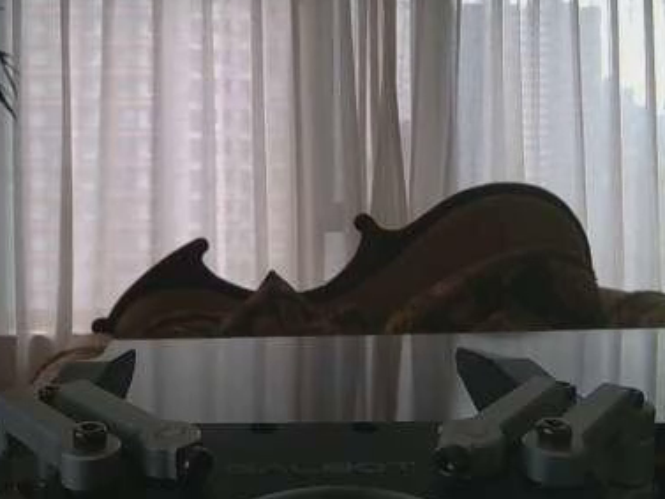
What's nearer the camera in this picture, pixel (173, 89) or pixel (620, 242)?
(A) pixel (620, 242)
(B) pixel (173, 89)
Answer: (B)
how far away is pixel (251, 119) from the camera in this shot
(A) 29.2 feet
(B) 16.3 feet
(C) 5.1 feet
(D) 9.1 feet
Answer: (D)
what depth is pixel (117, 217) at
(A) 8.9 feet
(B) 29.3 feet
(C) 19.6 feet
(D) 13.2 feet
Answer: (A)
